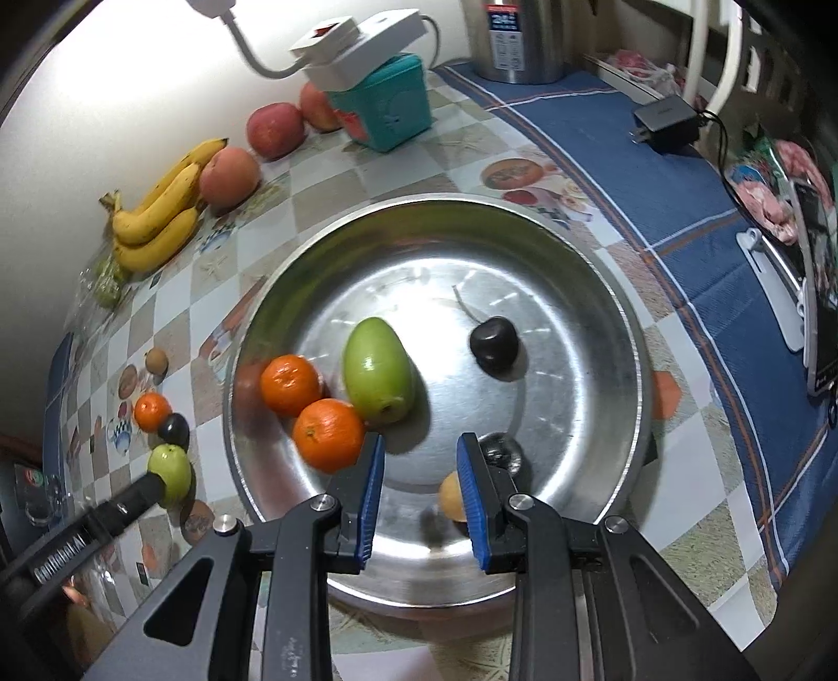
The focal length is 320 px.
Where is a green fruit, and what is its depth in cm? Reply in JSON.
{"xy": [379, 379], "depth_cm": 15.1}
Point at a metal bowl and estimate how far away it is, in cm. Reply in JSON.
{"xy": [432, 263], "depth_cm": 20.3}
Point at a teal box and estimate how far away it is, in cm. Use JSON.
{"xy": [385, 109], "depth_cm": 21.7}
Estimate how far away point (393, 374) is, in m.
0.152
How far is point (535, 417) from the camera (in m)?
0.161
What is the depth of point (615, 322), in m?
0.139
